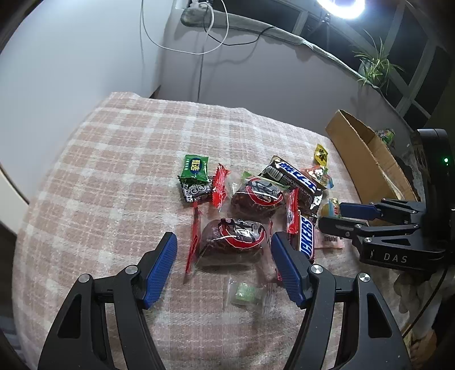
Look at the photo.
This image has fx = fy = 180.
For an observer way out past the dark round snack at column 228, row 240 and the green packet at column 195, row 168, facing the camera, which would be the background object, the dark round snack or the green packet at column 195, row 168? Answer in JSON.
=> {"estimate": "the dark round snack"}
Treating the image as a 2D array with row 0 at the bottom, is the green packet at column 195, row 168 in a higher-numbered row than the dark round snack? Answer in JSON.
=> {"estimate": "yes"}
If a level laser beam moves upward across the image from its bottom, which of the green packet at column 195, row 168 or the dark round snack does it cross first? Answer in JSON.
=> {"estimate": "the dark round snack"}
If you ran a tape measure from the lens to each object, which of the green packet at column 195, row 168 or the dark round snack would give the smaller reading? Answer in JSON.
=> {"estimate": "the dark round snack"}
